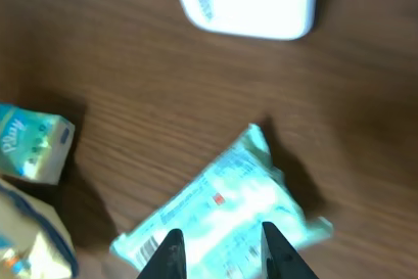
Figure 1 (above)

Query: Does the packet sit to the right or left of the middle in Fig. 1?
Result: Left
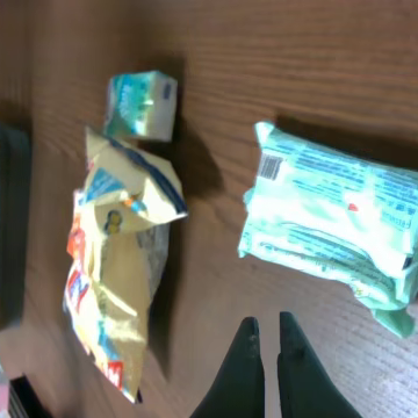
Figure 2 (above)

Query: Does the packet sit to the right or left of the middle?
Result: Right
